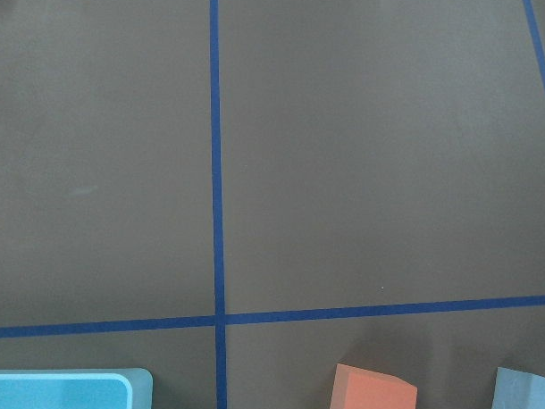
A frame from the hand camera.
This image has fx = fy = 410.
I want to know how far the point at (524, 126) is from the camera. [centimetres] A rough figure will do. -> 48 cm
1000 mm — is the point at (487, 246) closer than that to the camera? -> yes
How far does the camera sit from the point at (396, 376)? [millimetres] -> 413 mm
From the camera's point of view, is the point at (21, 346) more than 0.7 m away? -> no
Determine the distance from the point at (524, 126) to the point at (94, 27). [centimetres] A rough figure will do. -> 52 cm
